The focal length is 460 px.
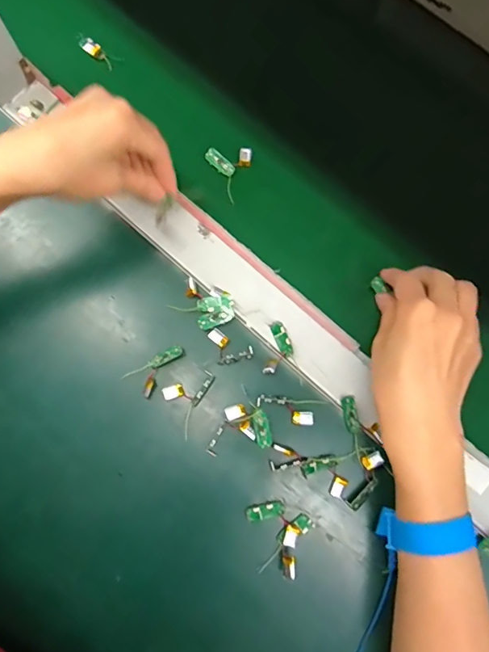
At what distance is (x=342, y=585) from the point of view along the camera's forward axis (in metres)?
0.327

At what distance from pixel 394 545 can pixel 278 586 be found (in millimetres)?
90

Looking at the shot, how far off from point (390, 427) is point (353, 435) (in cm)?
5.0

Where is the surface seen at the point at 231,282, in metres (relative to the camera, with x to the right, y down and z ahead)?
(-0.010, -0.036, 0.379)

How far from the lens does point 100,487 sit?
1.115ft

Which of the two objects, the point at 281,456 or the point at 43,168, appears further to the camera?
the point at 281,456

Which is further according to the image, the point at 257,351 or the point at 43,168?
the point at 257,351

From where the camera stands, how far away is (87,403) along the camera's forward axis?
352mm

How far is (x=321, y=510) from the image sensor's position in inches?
13.41

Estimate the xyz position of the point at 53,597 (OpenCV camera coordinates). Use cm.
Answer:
(-13.6, 19.4, 31.8)

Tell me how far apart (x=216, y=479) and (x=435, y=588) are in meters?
0.158

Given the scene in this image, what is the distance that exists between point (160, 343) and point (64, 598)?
0.195 meters

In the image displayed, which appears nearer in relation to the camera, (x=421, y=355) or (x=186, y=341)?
(x=421, y=355)

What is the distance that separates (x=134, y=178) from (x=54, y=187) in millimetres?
63

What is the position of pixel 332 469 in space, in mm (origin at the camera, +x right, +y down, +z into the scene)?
(67, 109, 345)

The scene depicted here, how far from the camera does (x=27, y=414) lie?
0.350 metres

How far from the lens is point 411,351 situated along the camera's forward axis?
0.989ft

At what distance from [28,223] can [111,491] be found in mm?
233

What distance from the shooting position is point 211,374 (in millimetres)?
355

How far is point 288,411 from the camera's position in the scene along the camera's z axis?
35.1 centimetres

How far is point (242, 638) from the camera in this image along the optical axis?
31.9 cm
